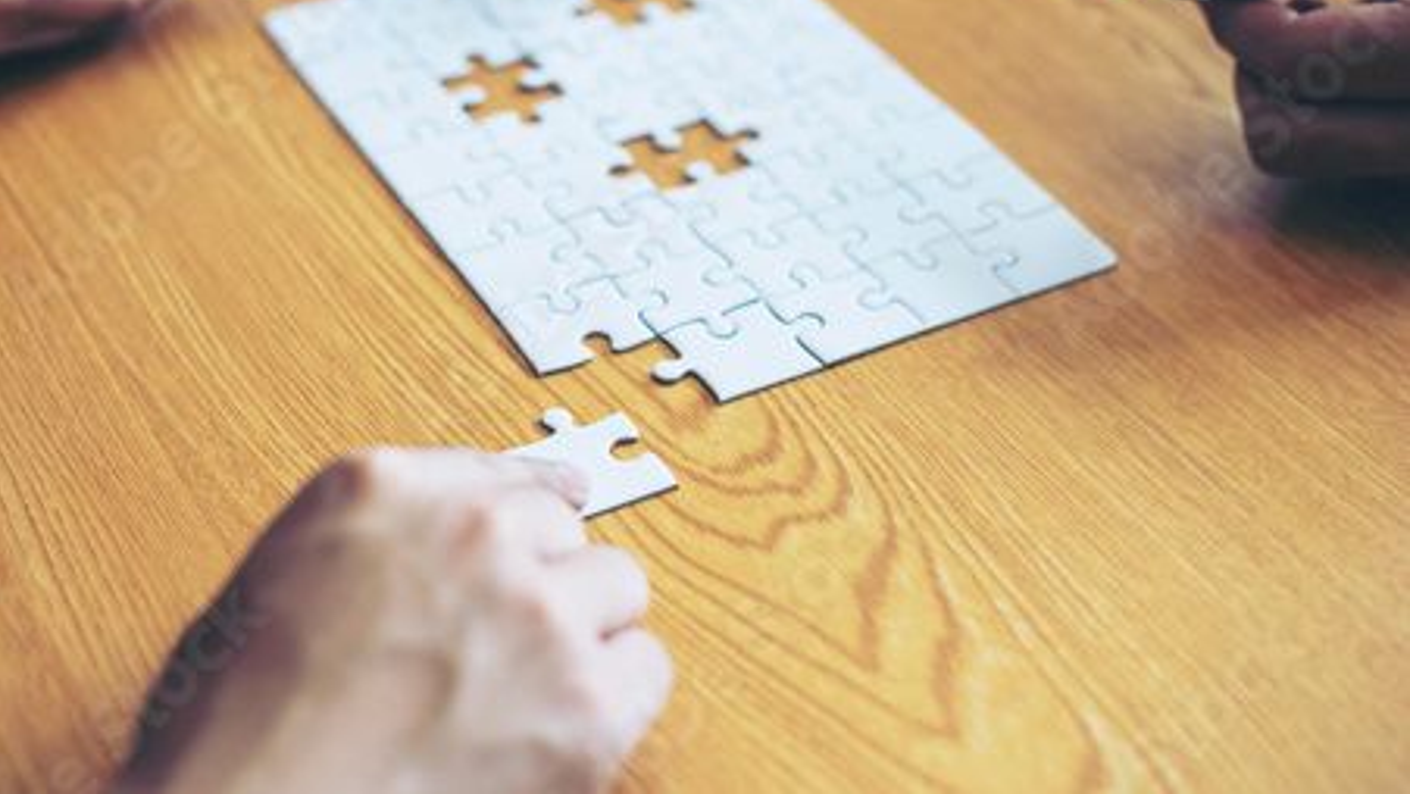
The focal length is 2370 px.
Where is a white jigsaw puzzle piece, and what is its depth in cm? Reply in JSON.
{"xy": [601, 461], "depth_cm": 44.9}
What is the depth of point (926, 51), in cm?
55.7
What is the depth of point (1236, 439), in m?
0.46
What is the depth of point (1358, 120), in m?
0.51
